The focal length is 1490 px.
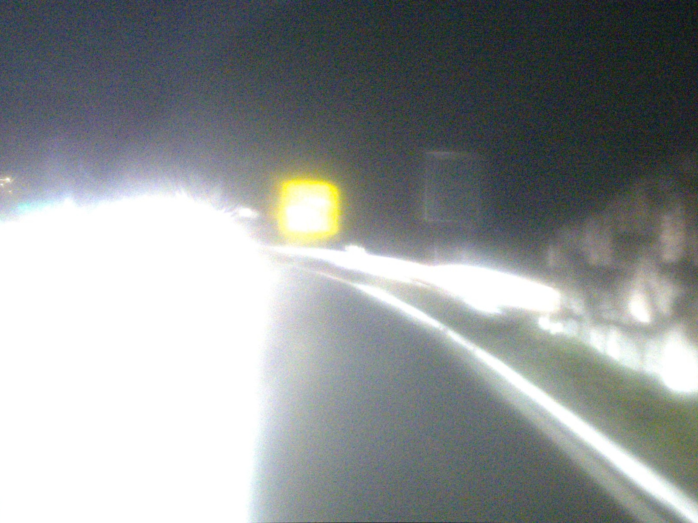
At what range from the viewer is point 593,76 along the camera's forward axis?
37741 millimetres

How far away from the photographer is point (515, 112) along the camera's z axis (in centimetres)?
4415

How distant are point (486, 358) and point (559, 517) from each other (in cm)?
965

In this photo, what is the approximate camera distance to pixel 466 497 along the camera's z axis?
888 centimetres

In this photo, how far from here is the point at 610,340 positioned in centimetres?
1610

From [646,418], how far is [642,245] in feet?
12.8

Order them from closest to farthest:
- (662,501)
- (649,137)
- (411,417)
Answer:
(662,501)
(411,417)
(649,137)

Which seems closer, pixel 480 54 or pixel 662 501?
pixel 662 501

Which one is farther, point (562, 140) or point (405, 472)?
point (562, 140)

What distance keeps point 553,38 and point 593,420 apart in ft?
85.0

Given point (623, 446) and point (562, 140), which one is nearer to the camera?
point (623, 446)

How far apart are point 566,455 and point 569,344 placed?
696 centimetres

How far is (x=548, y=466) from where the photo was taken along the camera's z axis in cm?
1021

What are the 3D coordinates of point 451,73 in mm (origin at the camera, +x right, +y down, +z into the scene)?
(4092, -7481, 59520)

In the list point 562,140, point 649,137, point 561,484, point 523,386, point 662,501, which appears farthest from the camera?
point 562,140

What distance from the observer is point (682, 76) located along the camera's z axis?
29458 mm

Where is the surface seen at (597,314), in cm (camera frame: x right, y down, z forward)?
(282, 60, 1697)

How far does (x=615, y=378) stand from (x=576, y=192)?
16985mm

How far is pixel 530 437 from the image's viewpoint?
11460 mm

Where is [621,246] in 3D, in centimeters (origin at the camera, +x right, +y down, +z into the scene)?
(284, -16, 1556)

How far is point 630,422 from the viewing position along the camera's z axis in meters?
11.3

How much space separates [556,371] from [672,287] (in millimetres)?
2440

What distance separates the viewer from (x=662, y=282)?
46.4 ft
